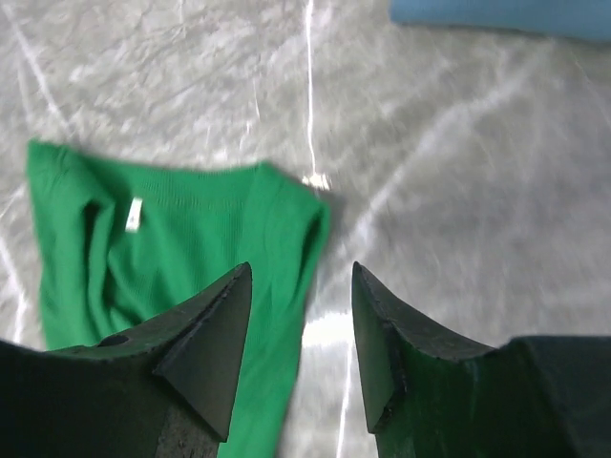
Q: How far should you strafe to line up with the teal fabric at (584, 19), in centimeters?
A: right 11.2cm
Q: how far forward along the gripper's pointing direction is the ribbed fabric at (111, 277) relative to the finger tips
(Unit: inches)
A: 2.1in
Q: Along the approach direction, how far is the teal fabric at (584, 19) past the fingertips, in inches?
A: 3.0in
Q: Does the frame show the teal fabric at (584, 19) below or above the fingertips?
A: above
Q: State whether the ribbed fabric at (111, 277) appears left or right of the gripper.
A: left
